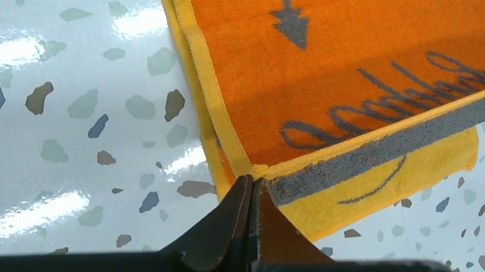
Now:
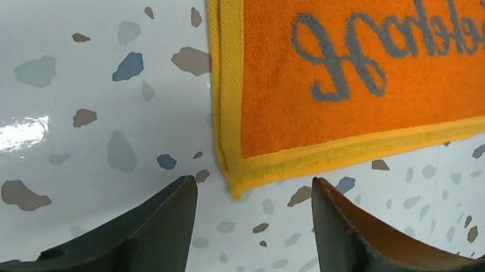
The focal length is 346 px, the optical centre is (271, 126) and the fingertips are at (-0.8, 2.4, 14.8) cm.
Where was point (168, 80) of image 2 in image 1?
[176, 205]
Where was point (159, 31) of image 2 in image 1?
[167, 174]
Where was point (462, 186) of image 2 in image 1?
[433, 237]
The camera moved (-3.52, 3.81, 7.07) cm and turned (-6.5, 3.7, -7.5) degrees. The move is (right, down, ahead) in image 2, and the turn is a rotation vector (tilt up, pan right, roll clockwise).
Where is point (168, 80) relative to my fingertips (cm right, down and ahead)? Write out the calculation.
In image 1: (176, 205)
Lens distortion: small
With the camera's turn undone = (176, 205) rotated by (6.5, -3.7, 7.5) degrees = (146, 151)
Parallax in y = 151 − 80 = 71 px
Pixels from centre = 151 − 126 = 25 px
Depth = (focal length × move down − pixels from centre × move ahead) / parallax = (346 × 3.81 − 25 × 7.07) / 71 = (1318.26 − 176.75) / 71 = 1141.51 / 71 = 16.1 cm
Right of the camera = (x − centre x) × depth / focal length = (168 − 271) × 16.1 / 346 = -4.8 cm
Down from the camera = (y − centre y) × depth / focal length = (80 − 126) × 16.1 / 346 = -2.1 cm
Offset = (right, down, depth) − fingertips = (-4.8, -2.1, 16.1) − (-0.8, 2.4, 14.8) = (-4.0, -4.5, 1.3) cm
If I closed now, would that point be between the fingertips? no
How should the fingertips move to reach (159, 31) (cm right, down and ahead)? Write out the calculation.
In image 1: (167, 174)
Lens distortion: small
With the camera's turn undone = (167, 174) rotated by (6.5, -3.7, 7.5) degrees = (140, 120)
Parallax in y = 120 − 31 = 89 px
Pixels from centre = 120 − 126 = -6 px
Depth = (focal length × move down − pixels from centre × move ahead) / parallax = (346 × 3.81 − (-6) × 7.07) / 89 = (1318.26 − (-42.42)) / 89 = 1360.68 / 89 = 15.3 cm
Right of the camera = (x − centre x) × depth / focal length = (159 − 271) × 15.3 / 346 = -5.0 cm
Down from the camera = (y − centre y) × depth / focal length = (31 − 126) × 15.3 / 346 = -4.2 cm
Offset = (right, down, depth) − fingertips = (-5.0, -4.2, 15.3) − (-0.8, 2.4, 14.8) = (-4.2, -6.6, 0.5) cm
If I closed now, would that point be between the fingertips? no
